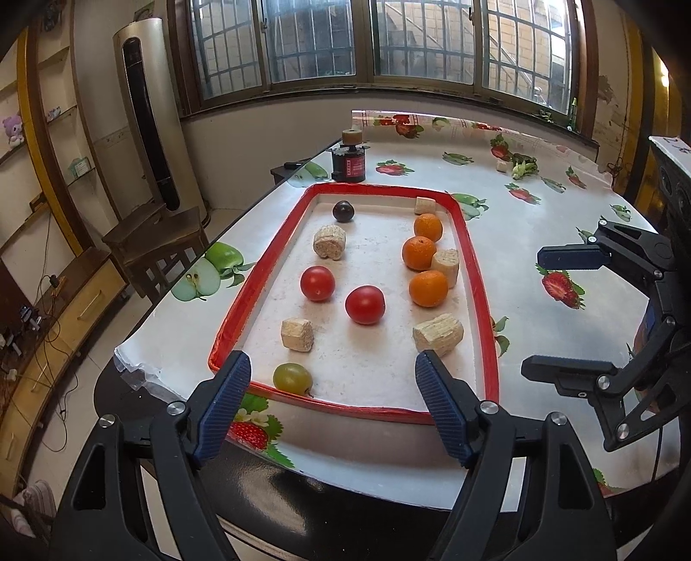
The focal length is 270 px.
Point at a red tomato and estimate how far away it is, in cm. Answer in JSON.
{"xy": [366, 304], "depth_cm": 20.7}
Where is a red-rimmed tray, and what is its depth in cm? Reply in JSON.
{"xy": [236, 326], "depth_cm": 20.7}
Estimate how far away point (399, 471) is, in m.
0.132
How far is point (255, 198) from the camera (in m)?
1.890
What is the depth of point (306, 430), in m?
0.159
